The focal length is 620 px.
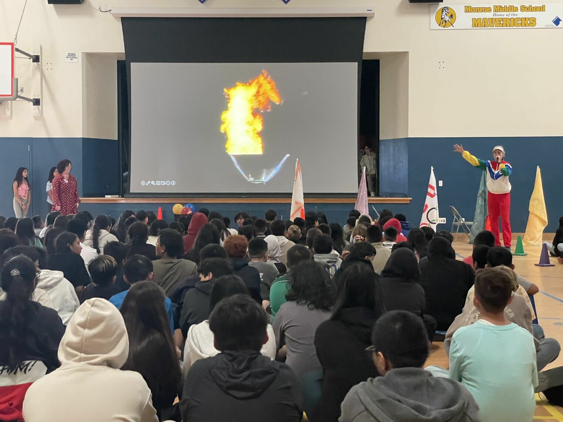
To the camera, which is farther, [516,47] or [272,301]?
[516,47]

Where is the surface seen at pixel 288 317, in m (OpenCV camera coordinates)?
(0.03, 0.52, 3.04)

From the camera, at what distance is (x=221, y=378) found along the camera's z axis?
1980mm

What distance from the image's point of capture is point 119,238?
653 centimetres

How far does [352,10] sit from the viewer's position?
449 inches

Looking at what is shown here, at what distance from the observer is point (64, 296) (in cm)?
362

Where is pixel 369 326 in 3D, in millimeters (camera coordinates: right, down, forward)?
(366, 477, 2549)

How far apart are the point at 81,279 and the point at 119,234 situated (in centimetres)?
223

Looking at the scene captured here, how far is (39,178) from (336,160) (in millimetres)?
5787

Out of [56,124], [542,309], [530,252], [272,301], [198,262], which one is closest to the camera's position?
[272,301]

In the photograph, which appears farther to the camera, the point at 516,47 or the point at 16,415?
the point at 516,47

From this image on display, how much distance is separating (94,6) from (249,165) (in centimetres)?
421

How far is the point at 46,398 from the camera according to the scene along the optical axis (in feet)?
6.18

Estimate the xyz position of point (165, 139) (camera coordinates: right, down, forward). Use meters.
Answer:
(-2.26, -1.40, 11.95)

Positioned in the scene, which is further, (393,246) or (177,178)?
(177,178)

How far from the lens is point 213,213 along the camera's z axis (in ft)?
22.5

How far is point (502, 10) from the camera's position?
37.7ft

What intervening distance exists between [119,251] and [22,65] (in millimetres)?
8805

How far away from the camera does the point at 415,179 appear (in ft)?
38.7

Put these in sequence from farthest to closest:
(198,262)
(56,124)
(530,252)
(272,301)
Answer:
(56,124)
(530,252)
(198,262)
(272,301)

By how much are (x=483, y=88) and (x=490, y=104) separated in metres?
0.32

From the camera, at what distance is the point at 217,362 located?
202 cm

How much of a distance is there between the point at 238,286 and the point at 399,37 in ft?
32.1
